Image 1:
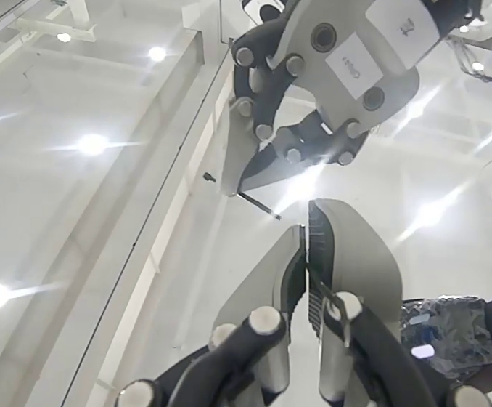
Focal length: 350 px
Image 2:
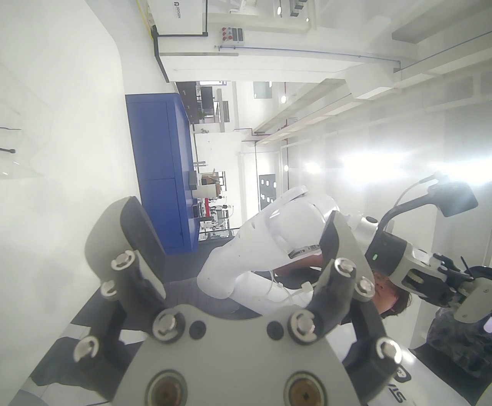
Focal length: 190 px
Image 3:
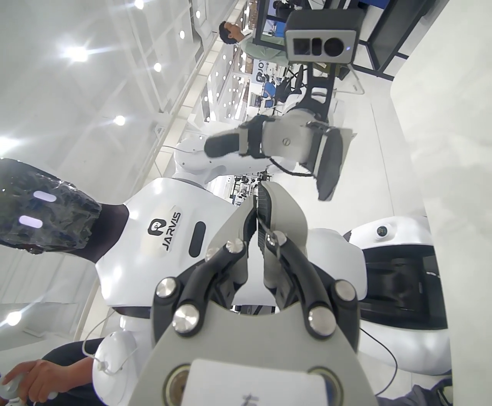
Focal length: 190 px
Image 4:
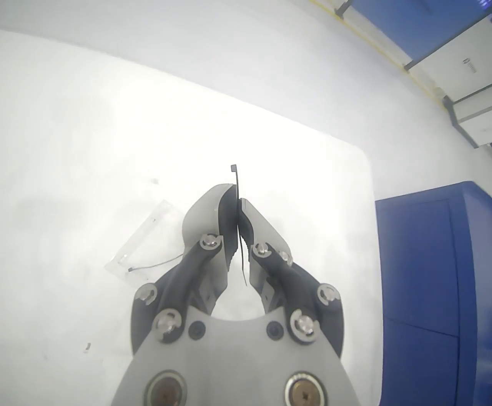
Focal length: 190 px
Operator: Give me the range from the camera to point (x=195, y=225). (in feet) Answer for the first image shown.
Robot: 13.3 feet.
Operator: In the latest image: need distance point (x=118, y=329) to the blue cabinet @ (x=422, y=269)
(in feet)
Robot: 1.9 feet.
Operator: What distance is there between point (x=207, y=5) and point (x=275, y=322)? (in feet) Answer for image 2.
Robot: 15.1 feet.
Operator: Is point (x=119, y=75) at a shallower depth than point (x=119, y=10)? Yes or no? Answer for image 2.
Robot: Yes.
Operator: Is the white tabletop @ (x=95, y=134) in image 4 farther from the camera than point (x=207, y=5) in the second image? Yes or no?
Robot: No.
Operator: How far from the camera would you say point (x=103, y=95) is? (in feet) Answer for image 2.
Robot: 1.4 feet.
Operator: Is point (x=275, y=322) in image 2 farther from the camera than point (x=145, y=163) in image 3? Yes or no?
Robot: No.
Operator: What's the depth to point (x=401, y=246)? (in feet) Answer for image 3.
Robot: 2.2 feet.
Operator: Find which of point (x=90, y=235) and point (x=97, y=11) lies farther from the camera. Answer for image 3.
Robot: Point (x=97, y=11).
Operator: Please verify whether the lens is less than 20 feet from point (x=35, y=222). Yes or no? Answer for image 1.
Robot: Yes.
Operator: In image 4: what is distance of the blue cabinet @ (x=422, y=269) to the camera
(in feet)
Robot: 1.2 feet.
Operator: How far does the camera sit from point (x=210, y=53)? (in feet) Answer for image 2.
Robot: 12.4 feet.
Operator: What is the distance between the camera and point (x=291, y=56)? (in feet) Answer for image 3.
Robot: 0.6 feet.
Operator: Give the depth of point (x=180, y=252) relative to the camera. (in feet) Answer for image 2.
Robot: 2.5 feet.
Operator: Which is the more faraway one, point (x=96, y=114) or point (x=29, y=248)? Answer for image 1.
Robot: Point (x=96, y=114).
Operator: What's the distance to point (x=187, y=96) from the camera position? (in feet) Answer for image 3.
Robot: 16.6 feet.
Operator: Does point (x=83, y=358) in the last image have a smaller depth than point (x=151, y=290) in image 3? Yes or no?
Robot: Yes.
